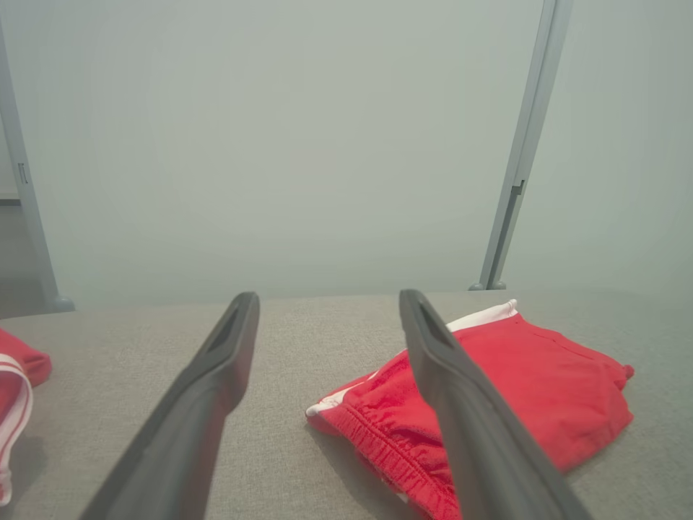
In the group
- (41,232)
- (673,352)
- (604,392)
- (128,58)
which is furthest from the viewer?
(41,232)

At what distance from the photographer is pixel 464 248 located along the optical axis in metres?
0.856

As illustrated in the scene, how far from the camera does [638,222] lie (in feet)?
3.145

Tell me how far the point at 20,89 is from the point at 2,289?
1062 millimetres

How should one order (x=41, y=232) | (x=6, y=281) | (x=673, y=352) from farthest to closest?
1. (x=6, y=281)
2. (x=41, y=232)
3. (x=673, y=352)

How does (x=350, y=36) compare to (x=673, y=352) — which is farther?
(x=350, y=36)

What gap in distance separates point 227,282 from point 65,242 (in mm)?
305

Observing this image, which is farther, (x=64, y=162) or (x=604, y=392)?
(x=64, y=162)

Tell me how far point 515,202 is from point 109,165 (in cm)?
84.4

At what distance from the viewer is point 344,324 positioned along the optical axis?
16.19 inches

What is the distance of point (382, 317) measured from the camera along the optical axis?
0.437 meters

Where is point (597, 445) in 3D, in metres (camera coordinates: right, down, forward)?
(0.174, 0.128, 0.239)

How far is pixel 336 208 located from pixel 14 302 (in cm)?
121.4

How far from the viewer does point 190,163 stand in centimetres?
64.5

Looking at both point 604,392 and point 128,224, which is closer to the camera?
point 604,392

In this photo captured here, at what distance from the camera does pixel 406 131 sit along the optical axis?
0.722m

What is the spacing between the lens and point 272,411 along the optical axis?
10.72 inches

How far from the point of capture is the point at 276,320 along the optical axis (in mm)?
416

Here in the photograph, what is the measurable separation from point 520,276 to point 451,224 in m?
0.267

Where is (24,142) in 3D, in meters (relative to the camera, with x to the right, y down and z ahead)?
(-0.539, -0.198, 0.569)

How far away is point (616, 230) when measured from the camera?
3.110ft

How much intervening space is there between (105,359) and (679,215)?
1355 mm

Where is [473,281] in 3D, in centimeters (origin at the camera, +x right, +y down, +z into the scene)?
(31.9, 5.4, 89.9)
